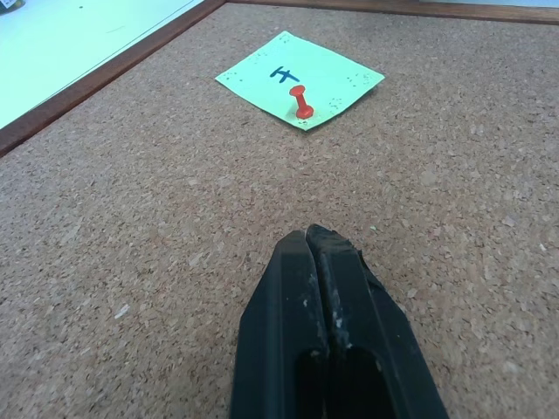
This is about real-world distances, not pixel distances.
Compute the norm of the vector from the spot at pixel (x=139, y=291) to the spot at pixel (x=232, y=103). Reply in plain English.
Looks like 4.0 inches.
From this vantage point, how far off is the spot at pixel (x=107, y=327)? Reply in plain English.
Around 3.8 inches.
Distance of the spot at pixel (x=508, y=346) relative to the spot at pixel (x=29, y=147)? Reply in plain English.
That's roughly 7.8 inches.
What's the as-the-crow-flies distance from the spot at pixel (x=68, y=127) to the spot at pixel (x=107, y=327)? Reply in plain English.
That's roughly 4.6 inches.
